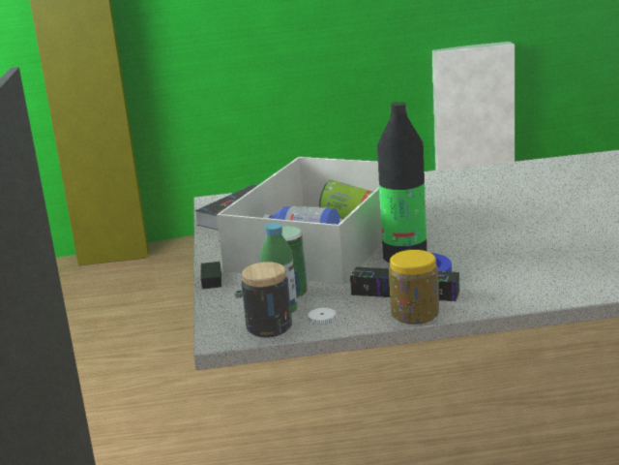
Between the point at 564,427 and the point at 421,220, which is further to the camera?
the point at 564,427

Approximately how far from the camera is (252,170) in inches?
175.83

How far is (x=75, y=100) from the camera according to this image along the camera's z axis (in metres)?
3.982

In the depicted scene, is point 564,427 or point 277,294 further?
point 564,427

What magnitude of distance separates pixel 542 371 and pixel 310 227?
63.44 inches

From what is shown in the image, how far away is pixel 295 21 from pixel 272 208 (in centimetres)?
241.6

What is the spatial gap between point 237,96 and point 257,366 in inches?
60.19

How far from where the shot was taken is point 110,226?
4.199 meters

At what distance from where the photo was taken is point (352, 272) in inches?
67.81

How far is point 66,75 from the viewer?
3940mm

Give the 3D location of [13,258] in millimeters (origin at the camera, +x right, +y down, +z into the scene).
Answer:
(-599, 52, 1895)

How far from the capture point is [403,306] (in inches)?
62.42

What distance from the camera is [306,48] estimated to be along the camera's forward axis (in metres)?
4.332

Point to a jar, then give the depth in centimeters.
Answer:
(266, 299), 156.3 centimeters

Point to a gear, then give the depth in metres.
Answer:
(322,316), 1.631 metres

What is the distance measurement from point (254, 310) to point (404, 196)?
39.5 cm

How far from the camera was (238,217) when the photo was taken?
1811 millimetres

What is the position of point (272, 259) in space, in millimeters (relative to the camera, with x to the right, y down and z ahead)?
(-65, 46, 1628)
